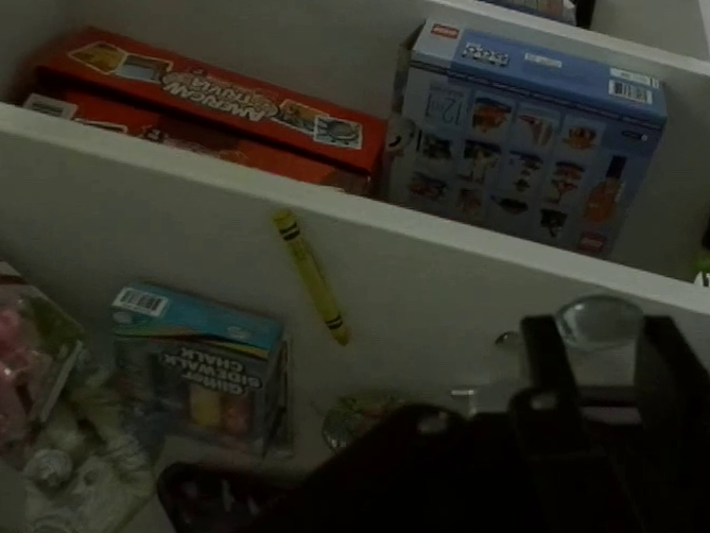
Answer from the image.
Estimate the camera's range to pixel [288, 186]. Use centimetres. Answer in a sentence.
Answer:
Seen from the camera, pixel [288, 186] lies at a depth of 39.2 centimetres.
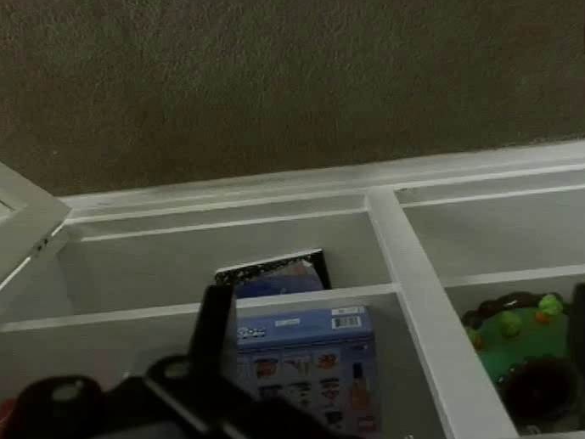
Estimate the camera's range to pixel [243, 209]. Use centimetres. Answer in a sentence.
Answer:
Seen from the camera, pixel [243, 209] lies at a depth of 102.3 centimetres.
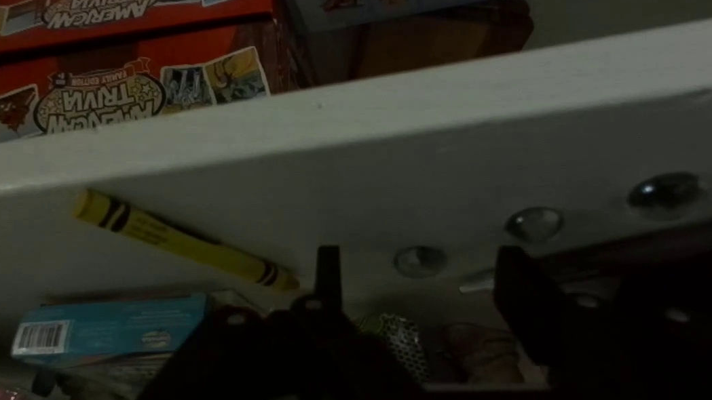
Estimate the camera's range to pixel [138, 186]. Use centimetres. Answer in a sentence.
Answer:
Seen from the camera, pixel [138, 186] lies at a depth of 14.0 centimetres.
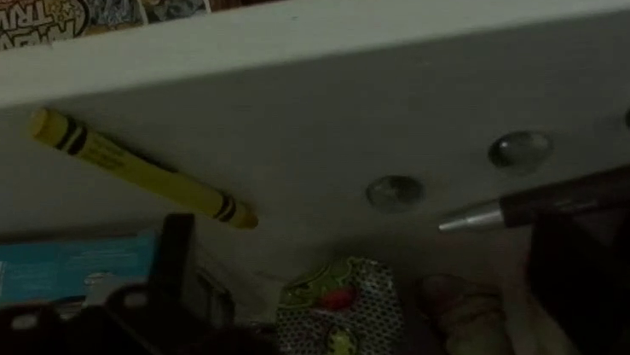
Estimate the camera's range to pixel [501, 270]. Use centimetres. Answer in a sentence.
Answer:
Seen from the camera, pixel [501, 270] lies at a depth of 27.8 centimetres.
